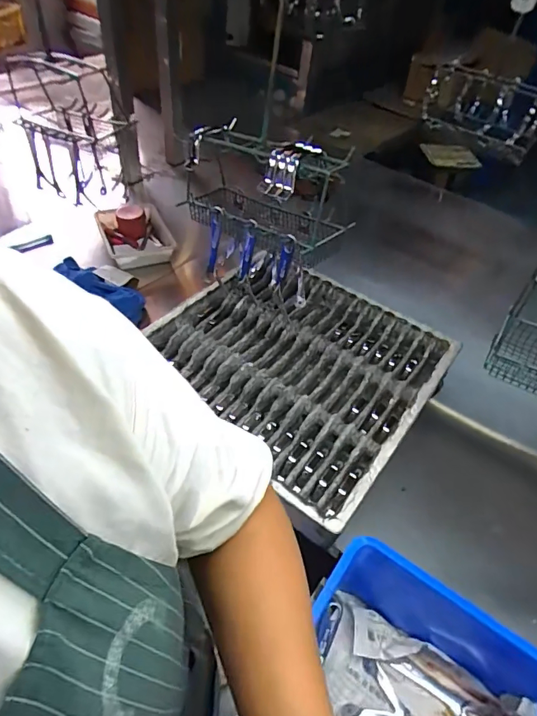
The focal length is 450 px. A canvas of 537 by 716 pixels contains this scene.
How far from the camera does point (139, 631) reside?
8.92 inches

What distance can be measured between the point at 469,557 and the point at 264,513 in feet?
1.980

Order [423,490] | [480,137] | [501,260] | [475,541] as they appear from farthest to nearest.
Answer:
1. [501,260]
2. [480,137]
3. [423,490]
4. [475,541]

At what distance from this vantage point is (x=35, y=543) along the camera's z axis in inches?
7.13

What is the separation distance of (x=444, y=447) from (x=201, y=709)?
2.856 feet

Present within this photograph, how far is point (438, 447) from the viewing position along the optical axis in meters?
1.074

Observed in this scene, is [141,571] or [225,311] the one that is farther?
[225,311]

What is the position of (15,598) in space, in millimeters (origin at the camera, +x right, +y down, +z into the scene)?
(-99, 94, 175)

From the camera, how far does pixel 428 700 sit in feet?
2.091

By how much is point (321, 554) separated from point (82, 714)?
58.8cm

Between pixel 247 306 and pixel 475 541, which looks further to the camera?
pixel 247 306

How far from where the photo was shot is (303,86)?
6.125 ft

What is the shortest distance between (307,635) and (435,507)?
660 millimetres

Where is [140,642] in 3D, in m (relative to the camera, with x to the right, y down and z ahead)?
(-0.065, 0.144, 0.227)

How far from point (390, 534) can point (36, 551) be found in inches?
27.13

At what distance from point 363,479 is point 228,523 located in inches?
18.80

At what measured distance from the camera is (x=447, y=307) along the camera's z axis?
132.3 cm

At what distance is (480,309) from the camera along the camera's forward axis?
128.3cm

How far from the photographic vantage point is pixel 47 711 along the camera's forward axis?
0.180 metres

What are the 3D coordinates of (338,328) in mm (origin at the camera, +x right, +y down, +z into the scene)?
(161, -69, 1029)

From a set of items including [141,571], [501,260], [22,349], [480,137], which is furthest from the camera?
[501,260]

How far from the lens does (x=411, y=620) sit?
2.237ft

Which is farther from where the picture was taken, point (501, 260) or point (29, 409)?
point (501, 260)
